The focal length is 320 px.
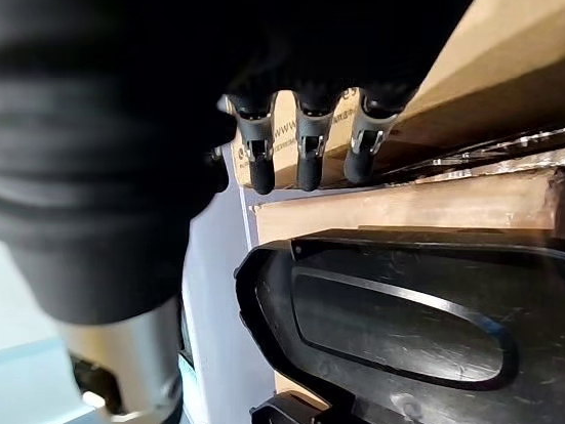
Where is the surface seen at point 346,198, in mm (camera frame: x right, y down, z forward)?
(45, -9, 231)

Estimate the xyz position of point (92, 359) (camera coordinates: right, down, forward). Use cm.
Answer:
(-3.9, 3.1, 6.4)

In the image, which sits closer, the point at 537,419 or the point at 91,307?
the point at 91,307

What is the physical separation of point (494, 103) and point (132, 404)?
168 mm

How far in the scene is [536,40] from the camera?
0.358 ft

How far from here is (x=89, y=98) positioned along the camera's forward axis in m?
0.045

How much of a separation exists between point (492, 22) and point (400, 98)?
5.1 cm

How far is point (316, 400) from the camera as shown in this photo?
0.890 ft

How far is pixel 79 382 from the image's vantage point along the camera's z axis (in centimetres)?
6.8

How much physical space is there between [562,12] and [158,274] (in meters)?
0.135

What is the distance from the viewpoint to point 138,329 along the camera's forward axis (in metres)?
0.064

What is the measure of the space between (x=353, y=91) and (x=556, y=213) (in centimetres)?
10.7

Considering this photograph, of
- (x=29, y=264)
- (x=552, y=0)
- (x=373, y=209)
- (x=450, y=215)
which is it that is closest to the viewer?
(x=29, y=264)

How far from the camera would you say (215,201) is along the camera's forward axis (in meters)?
0.339

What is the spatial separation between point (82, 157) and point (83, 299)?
1.05 inches

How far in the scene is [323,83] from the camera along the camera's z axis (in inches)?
3.18

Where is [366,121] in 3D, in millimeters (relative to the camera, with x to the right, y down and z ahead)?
(32, -34, 128)

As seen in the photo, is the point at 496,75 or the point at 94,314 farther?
the point at 496,75

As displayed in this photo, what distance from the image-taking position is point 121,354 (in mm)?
65

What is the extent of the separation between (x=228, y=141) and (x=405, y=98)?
6.0 cm

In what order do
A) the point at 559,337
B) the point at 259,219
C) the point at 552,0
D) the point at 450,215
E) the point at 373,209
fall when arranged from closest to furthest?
the point at 552,0
the point at 559,337
the point at 450,215
the point at 373,209
the point at 259,219

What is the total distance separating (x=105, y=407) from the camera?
0.070 meters
